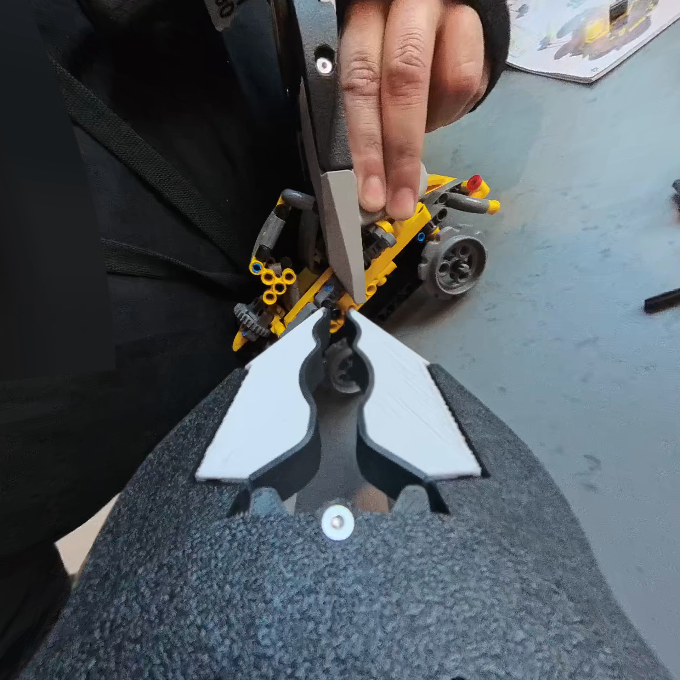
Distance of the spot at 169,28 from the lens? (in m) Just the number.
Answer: 0.133
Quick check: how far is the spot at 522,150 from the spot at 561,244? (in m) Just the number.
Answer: 0.086
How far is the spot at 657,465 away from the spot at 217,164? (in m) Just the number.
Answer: 0.247
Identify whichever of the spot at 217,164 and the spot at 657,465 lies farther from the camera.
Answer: spot at 217,164
